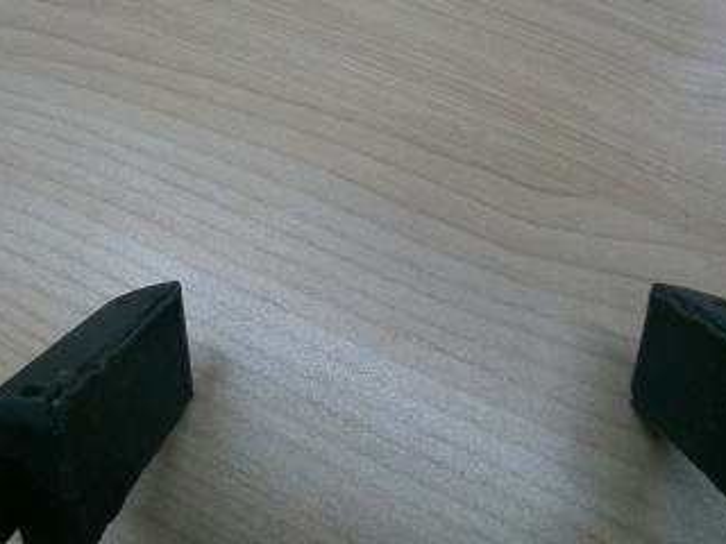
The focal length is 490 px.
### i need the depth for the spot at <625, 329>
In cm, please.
10.4 cm

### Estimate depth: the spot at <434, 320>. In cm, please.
10.5 cm

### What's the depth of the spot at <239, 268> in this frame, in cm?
11.2 cm

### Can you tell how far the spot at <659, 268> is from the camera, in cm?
11.0 cm

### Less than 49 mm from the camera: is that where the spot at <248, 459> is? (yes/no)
No

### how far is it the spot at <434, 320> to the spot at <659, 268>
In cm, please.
5.3 cm

